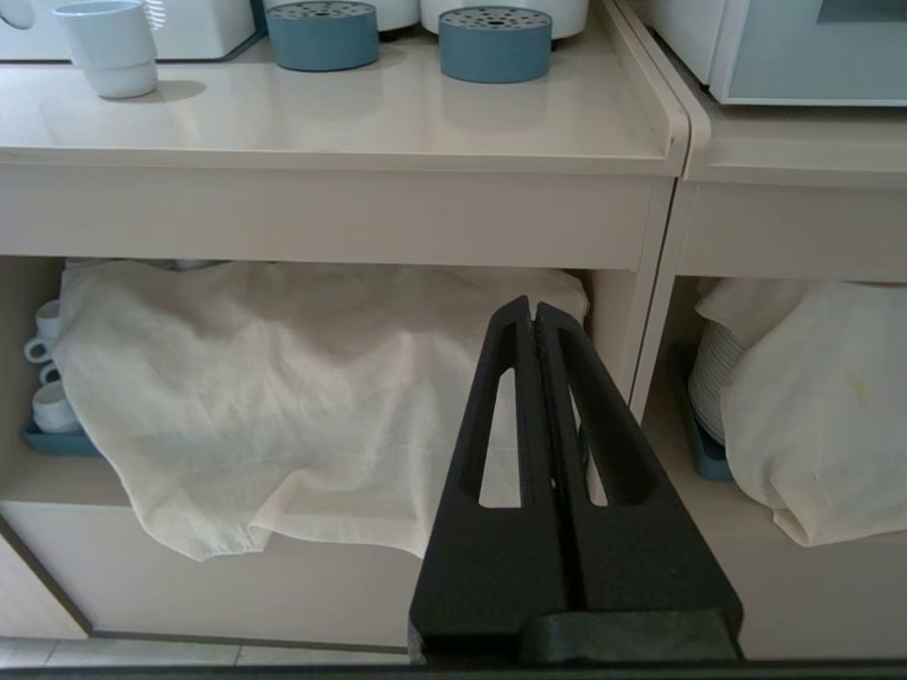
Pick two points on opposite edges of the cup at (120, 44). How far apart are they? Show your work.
Actual size ≈ 7.3 cm
Edges: (71, 59), (151, 36)
Apparent size = √((151 - 71)² + (59 - 36)²) = 83 px
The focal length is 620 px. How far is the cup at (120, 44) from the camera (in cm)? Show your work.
Depth = focal length × actual size / apparent size = 620 × 7.3 / 83 = 54.5 cm
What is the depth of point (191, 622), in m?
1.017
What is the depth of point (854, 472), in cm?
76.6
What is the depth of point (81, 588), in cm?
96.1
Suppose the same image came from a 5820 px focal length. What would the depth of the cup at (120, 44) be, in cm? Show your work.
Depth = focal length × actual size / apparent size = 5820 × 7.3 / 83 = 511.9 cm
